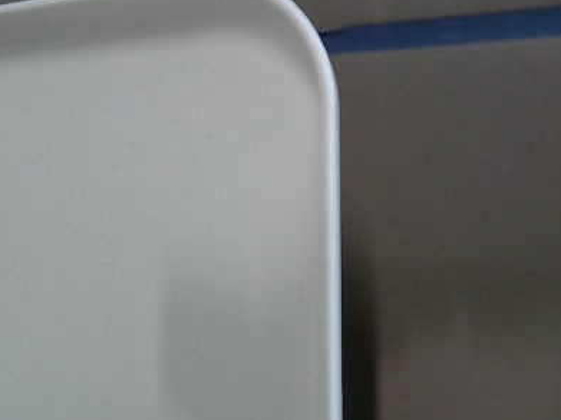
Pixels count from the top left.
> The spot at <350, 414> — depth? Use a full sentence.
Looking through the camera, the spot at <350, 414> is about 23.7 cm away.
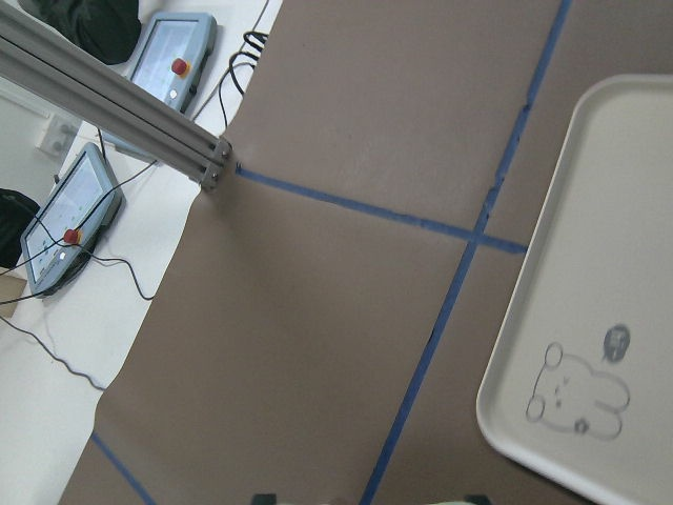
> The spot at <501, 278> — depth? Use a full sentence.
Looking through the camera, the spot at <501, 278> is about 42.1 cm away.
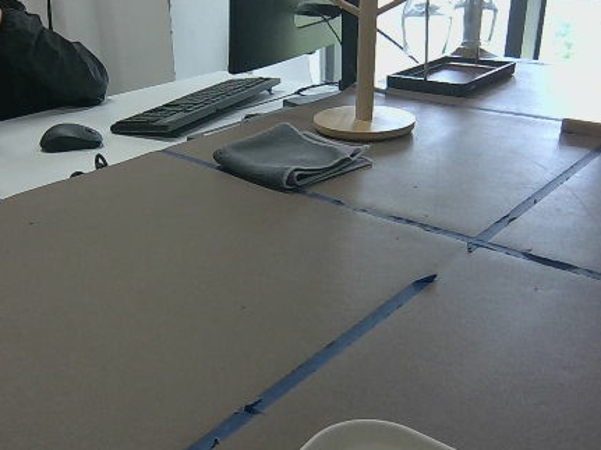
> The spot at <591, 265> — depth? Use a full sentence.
Looking through the camera, the spot at <591, 265> is about 49.9 cm away.
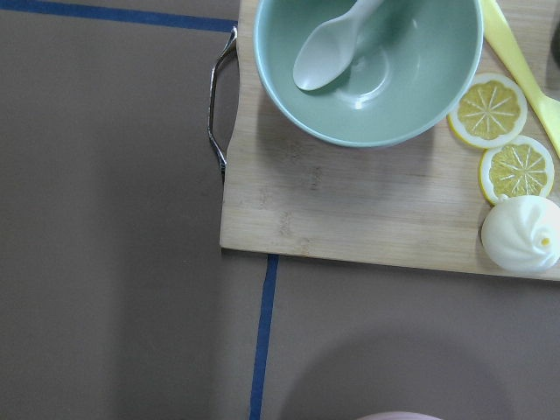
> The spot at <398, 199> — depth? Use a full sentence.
Looking through the camera, the spot at <398, 199> is about 32.2 cm away.
